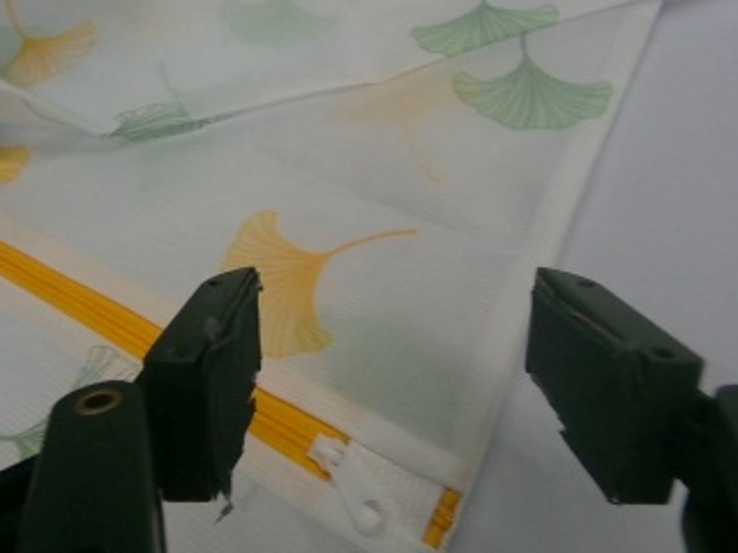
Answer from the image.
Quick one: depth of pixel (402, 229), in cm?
It's 15.9 cm away.

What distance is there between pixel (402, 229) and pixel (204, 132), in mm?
The distance is about 89 mm.

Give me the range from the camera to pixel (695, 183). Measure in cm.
Close to 15.9 cm.

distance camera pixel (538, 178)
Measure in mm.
I'd estimate 164 mm.

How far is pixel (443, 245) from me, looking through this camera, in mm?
Pixel (443, 245) sits about 154 mm away.

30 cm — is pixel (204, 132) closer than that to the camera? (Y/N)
Y

